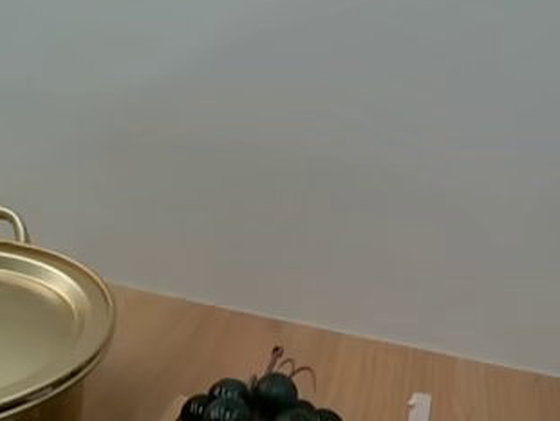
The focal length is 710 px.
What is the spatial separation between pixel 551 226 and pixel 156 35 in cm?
28.5

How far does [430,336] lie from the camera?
1.611 ft

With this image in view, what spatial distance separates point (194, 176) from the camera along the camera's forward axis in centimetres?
50.2

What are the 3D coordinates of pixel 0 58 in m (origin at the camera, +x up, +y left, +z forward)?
(0.103, 0.192, 0.514)

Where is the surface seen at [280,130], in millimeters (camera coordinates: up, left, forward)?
(52, -2, 474)

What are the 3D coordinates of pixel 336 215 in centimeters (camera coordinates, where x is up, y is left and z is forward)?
(-0.4, -4.0, 48.3)

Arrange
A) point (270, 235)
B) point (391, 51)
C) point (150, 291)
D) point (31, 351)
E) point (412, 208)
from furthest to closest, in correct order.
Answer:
point (150, 291)
point (270, 235)
point (412, 208)
point (391, 51)
point (31, 351)

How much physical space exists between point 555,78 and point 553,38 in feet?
0.075

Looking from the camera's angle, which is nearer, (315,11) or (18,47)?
(315,11)

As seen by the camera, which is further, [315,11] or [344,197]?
[344,197]

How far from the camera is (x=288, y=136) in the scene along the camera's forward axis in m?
0.474

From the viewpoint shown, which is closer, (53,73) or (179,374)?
(179,374)

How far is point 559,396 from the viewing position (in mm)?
449

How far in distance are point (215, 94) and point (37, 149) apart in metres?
0.146

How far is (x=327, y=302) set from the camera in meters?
0.505

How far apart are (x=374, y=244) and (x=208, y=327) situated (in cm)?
13.1

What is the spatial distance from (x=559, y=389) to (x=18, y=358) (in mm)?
343

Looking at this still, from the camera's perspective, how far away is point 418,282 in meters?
0.482

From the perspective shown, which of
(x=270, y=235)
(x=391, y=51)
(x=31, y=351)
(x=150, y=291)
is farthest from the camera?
(x=150, y=291)

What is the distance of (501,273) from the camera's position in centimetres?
46.3

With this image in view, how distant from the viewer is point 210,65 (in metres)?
0.473

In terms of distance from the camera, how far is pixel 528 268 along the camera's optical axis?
0.457 metres

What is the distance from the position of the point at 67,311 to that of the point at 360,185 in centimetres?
20.6
